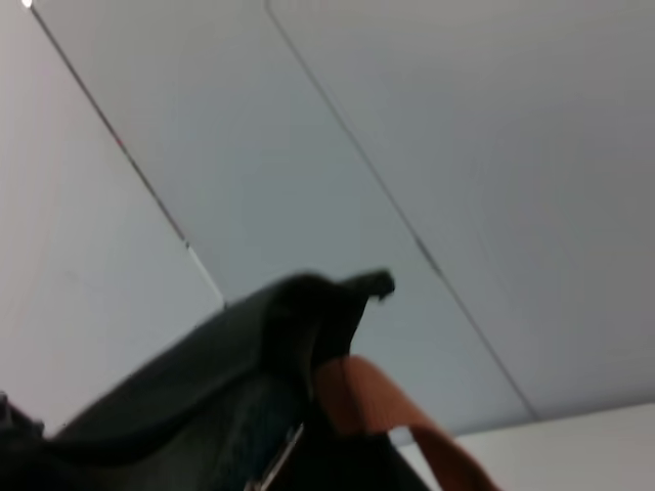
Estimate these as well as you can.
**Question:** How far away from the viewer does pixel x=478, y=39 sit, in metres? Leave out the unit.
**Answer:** 0.491

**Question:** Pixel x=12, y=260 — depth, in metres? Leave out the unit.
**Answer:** 0.779

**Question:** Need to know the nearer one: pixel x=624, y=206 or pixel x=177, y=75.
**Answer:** pixel x=624, y=206

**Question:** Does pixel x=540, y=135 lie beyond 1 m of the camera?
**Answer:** No.

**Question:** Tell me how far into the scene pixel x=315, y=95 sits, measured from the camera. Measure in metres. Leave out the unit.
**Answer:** 0.616

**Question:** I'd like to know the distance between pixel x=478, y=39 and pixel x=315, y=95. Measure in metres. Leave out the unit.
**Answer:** 0.182

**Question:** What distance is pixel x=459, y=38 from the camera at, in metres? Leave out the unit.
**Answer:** 0.501

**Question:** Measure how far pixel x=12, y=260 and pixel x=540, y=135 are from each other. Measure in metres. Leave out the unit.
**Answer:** 0.640

